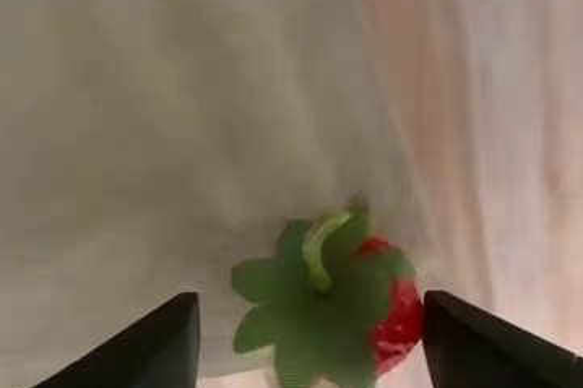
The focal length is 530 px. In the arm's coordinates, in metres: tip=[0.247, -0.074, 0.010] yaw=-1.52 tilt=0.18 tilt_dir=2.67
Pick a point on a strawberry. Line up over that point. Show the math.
Strawberry: pixel (332, 307)
Where the gripper would land: (316, 313)
Offset right in the image: about 0.003 m
Offset up in the image: about 0.003 m
Image right, in the arm's axes = (cos(yaw), sin(yaw)) = (cos(-1.52), sin(-1.52)) = (0.051, -0.999)
Image up, in the arm's axes = (-sin(yaw), cos(yaw)) = (0.999, 0.051)
Move = offset right * image right + offset up * image up = 0.003 * (0.051, -0.999) + 0.003 * (0.999, 0.051) = (0.003, -0.003) m
Target = tip + move = (0.247, -0.074) + (0.003, -0.003) = (0.250, -0.077) m
Length of the move = sqrt(0.003^2 + (-0.003)^2) = 0.004 m
Lined up to begin with (within 0.02 m)? 0.004 < 0.02, so yes
